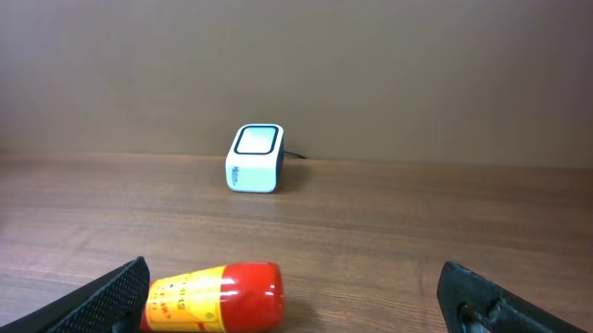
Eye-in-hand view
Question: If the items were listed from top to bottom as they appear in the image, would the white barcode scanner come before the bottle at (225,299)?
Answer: yes

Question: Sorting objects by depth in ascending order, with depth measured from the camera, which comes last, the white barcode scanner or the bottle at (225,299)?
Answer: the white barcode scanner

